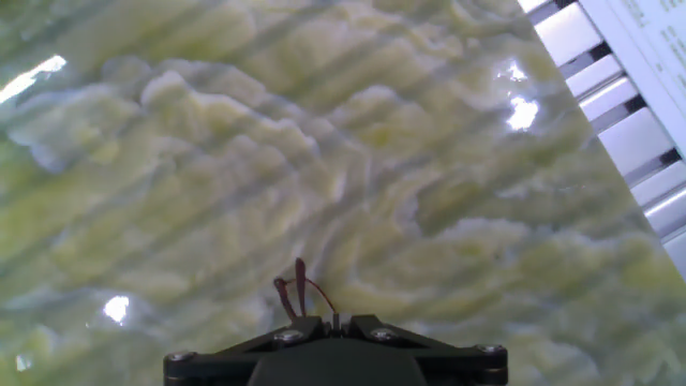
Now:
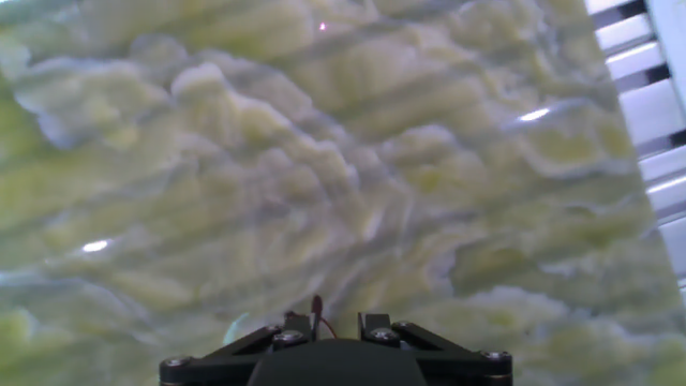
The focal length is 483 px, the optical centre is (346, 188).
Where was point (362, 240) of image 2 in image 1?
[332, 202]
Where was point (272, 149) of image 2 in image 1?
[238, 136]
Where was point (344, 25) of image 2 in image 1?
[281, 14]
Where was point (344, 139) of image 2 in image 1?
[299, 115]
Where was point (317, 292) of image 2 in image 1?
[301, 257]
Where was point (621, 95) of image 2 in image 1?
[535, 25]
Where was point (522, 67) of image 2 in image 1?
[442, 18]
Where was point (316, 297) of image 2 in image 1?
[299, 261]
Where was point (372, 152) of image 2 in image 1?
[326, 121]
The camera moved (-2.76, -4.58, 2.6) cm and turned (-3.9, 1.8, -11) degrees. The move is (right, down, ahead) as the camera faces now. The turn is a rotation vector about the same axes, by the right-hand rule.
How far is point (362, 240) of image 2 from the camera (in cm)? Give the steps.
Match in image 1: (332, 202)
Lens distortion: small
Without the rotation = (332, 202) rotated by (3.9, -1.8, 11) degrees = (318, 165)
Disparity in y = 165 − 240 = -75 px
Pixels from centre = 165 − 188 = -23 px
Depth = (focal length × move down − pixels from centre × move ahead) ÷ disparity = (483 × (-4.58) − (-23) × 2.6) ÷ (-75) = (-2212.14 − (-59.8)) ÷ (-75) = -2152.34 ÷ (-75) = 28.7 cm
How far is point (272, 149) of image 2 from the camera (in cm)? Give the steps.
Match in image 1: (238, 136)
Lens distortion: small
Without the rotation = (238, 136) rotated by (3.9, -1.8, 11) degrees = (236, 81)
Disparity in y = 81 − 149 = -68 px
Pixels from centre = 81 − 188 = -107 px
Depth = (focal length × move down − pixels from centre × move ahead) ÷ disparity = (483 × (-4.58) − (-107) × 2.6) ÷ (-68) = (-2212.14 − (-278.2)) ÷ (-68) = -1933.94 ÷ (-68) = 28.4 cm
